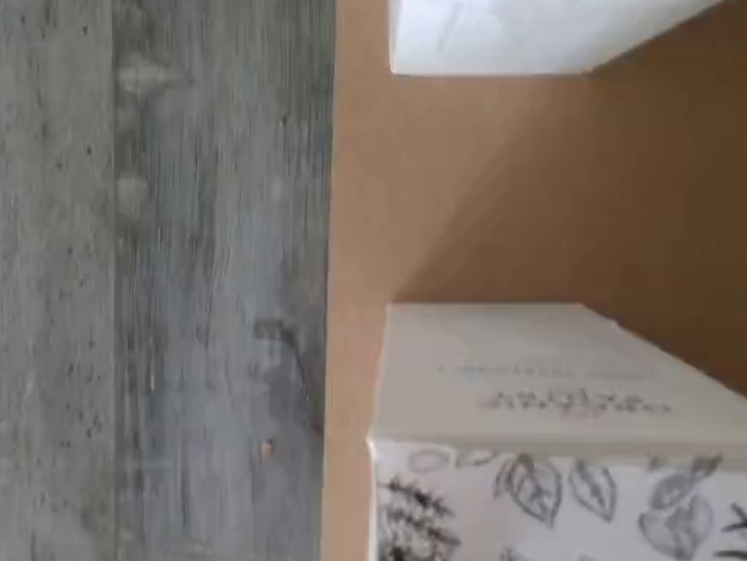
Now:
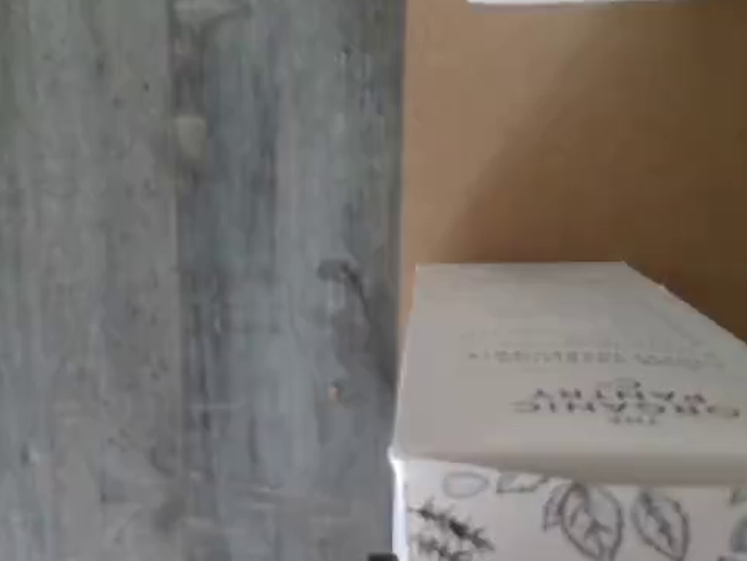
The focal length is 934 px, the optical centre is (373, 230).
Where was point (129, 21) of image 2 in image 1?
[75, 88]
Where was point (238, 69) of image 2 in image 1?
[179, 135]
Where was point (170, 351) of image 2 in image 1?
[105, 409]
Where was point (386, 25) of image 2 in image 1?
[320, 96]
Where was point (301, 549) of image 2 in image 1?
out of view
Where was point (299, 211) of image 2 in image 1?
[235, 271]
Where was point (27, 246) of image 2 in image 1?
out of view
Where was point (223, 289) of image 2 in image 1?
[159, 347]
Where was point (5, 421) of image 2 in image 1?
out of view
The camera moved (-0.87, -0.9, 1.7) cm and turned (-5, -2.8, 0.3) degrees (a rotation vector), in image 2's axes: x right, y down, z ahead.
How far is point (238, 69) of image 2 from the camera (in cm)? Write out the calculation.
Match in image 1: (179, 135)
Lens distortion: small
Without the rotation = (179, 135) rotated by (5, 2.8, -0.3) degrees = (223, 54)
Parallax in x = 223 − 238 = -15 px
Pixels from centre = 223 − 373 = -150 px
Depth = (focal length × move right − pixels from centre × move ahead) ÷ parallax = (934 × (-0.87) − (-150) × 1.7) ÷ (-15) = (-812.58 − (-255)) ÷ (-15) = -557.58 ÷ (-15) = 37.2 cm
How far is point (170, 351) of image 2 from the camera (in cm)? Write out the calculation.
Match in image 1: (105, 409)
Lens distortion: small
Without the rotation = (105, 409) rotated by (5, 2.8, -0.3) degrees = (158, 325)
Parallax in y = 325 − 351 = -26 px
Pixels from centre = 325 − 230 = 95 px
Depth = (focal length × move down − pixels from centre × move ahead) ÷ parallax = (934 × (-0.9) − 95 × 1.7) ÷ (-26) = (-840.6 − 161.5) ÷ (-26) = -1002.1 ÷ (-26) = 38.5 cm
